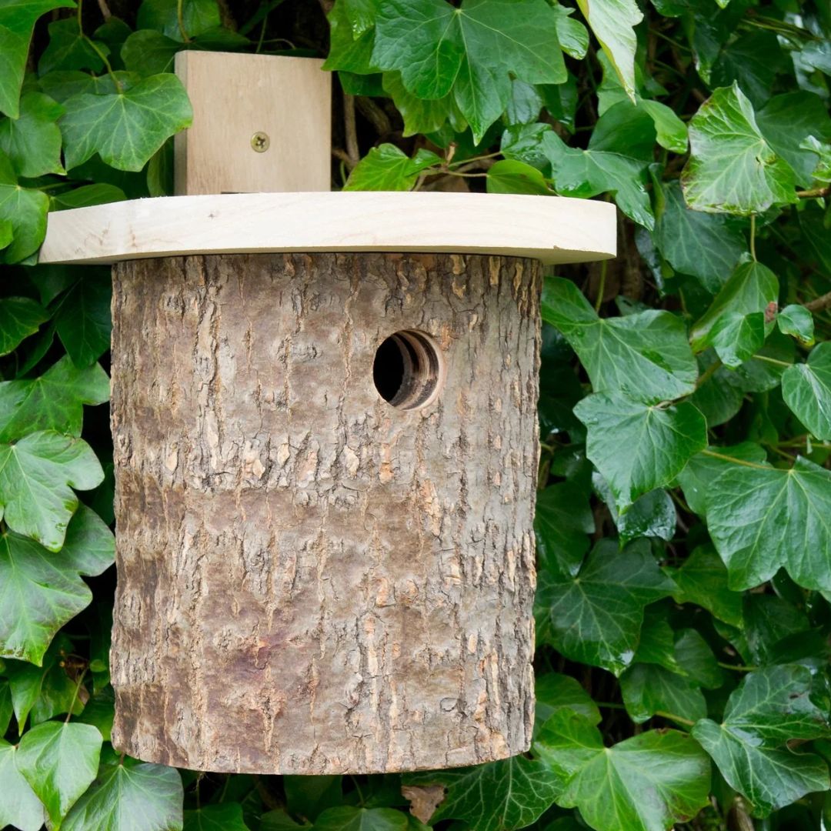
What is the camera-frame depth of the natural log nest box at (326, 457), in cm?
177.8
